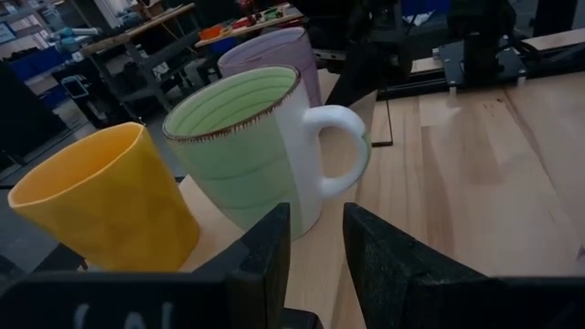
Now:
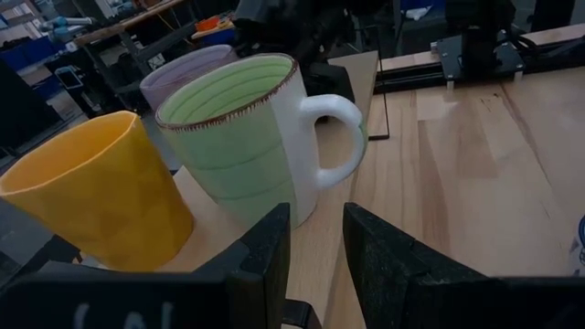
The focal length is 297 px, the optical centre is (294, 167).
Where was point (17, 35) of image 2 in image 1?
[25, 46]
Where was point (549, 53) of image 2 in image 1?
[552, 58]
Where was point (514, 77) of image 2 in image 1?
[517, 82]
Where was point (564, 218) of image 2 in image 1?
[571, 224]
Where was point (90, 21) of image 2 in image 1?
[96, 31]
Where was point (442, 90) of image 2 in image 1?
[445, 96]
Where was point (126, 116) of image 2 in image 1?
[133, 128]
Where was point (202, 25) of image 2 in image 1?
[205, 33]
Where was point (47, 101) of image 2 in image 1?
[54, 110]
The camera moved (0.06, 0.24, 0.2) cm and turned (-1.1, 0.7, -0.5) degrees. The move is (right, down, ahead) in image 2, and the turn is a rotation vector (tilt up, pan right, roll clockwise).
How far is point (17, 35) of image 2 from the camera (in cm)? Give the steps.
In image 1: (25, 46)
Lens distortion: small
Without the rotation = (25, 46) rotated by (1.1, -0.7, 0.5) degrees = (17, 35)
Parallax in x = 17 - 17 = 0 px, too small to triangulate
Depth ≈ 354.6 cm
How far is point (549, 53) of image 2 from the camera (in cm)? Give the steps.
In image 1: (552, 58)
Lens distortion: small
Without the rotation = (552, 58) rotated by (1.1, -0.7, 0.5) degrees = (548, 55)
Parallax in y = 55 - 53 = 2 px, too small to triangulate
Depth ≈ 51.1 cm
